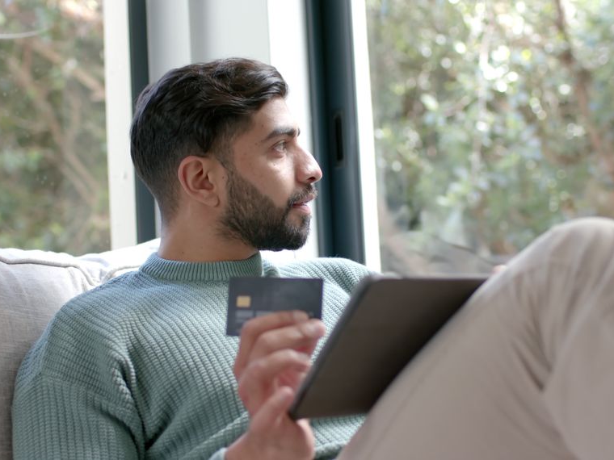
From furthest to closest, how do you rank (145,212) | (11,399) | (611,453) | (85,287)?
(145,212) → (85,287) → (11,399) → (611,453)

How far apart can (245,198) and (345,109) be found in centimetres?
100

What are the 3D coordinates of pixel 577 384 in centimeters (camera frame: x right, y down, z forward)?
(26, 15, 85)

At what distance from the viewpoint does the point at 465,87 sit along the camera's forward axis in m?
2.69

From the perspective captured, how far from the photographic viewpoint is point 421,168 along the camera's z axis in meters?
2.72

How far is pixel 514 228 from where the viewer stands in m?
2.60

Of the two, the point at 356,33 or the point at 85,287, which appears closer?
the point at 85,287

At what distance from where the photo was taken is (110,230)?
2.56 m

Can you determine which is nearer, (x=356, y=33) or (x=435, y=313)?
(x=435, y=313)

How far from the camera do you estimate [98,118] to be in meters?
2.57

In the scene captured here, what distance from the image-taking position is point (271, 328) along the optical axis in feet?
3.27

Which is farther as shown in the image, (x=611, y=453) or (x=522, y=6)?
(x=522, y=6)

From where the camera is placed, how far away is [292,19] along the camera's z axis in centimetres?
249

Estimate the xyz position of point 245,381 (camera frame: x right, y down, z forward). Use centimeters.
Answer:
(-7, 18, 102)

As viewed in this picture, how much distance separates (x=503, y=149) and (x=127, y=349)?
161 centimetres

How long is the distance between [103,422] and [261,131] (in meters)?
0.61

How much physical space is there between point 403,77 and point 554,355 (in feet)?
6.31

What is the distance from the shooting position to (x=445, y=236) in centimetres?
266

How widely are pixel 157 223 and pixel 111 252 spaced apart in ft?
2.45

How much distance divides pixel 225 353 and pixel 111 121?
1360mm

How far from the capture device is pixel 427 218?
8.80 ft

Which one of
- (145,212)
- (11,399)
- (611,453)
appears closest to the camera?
(611,453)

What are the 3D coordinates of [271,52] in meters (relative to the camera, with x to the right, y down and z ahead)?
(-0.10, -0.48, 2.39)
